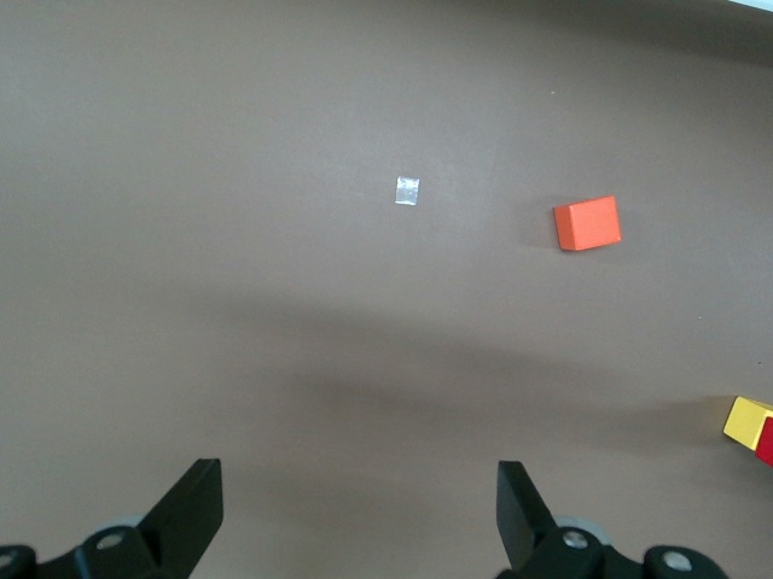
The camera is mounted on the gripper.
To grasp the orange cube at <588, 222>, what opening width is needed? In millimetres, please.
68mm

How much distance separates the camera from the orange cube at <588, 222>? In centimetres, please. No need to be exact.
49cm

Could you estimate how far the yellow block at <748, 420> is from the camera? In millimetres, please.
539mm

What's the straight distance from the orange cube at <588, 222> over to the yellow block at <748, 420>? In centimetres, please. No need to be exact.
31cm

